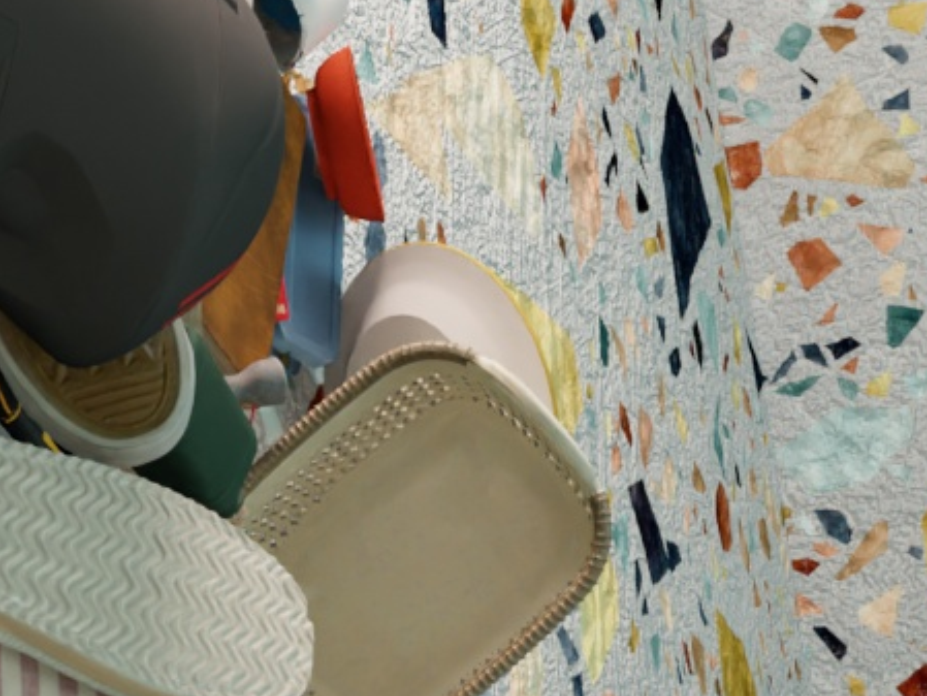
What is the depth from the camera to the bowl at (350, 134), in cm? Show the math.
Opposite edges: (336, 51), (372, 222)
Actual size parallel to the image plane ≈ 11.9 cm
Apparent size = sqrt((372 - 336)^2 + (222 - 51)^2) = 175 px
Focal length ≈ 1890 px
Distance = focal length * actual size / apparent size = 1890 * 11.9 / 175 = 128.5 cm
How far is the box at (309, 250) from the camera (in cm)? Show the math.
Opposite edges: (313, 131), (281, 356)
Actual size parallel to the image plane ≈ 15.6 cm
Apparent size = sqrt((313 - 281)^2 + (356 - 131)^2) = 227 px
Distance = focal length * actual size / apparent size = 1890 * 15.6 / 227 = 129.9 cm
